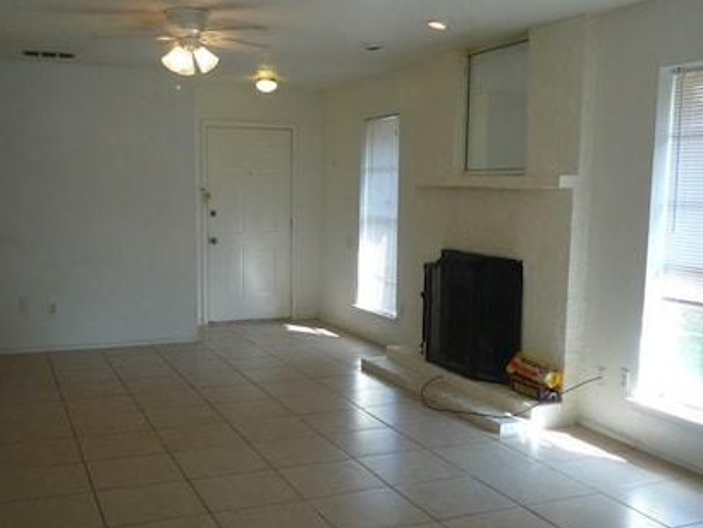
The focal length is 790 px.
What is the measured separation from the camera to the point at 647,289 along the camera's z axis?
446 centimetres

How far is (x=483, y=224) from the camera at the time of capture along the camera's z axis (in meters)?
5.73

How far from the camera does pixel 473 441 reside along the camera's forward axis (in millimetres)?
4639

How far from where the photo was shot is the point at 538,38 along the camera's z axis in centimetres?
506

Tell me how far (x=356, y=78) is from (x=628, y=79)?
11.4ft

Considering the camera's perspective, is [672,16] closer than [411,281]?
Yes

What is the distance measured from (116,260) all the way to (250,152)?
195 centimetres

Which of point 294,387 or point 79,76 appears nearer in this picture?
point 294,387

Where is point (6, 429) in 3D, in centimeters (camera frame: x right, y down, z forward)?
(-209, 100, 468)

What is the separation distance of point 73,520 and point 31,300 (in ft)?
12.5

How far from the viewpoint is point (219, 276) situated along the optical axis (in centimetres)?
826

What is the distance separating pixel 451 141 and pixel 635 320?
2.14 m

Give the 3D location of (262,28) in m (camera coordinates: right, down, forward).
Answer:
(-0.58, -1.53, 5.14)

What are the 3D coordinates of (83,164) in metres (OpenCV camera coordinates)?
(-2.35, -0.87, 6.87)

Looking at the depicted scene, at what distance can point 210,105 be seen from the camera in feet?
26.3

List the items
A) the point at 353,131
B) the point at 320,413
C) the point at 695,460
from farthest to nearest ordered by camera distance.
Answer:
the point at 353,131, the point at 320,413, the point at 695,460

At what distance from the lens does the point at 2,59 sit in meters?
6.44

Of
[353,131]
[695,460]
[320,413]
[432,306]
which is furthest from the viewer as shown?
[353,131]

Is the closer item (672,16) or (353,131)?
(672,16)

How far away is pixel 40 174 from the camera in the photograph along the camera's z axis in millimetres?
6741

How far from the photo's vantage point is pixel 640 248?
448cm

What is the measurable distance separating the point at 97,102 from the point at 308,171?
2.43 meters

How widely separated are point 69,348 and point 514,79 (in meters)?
4.42
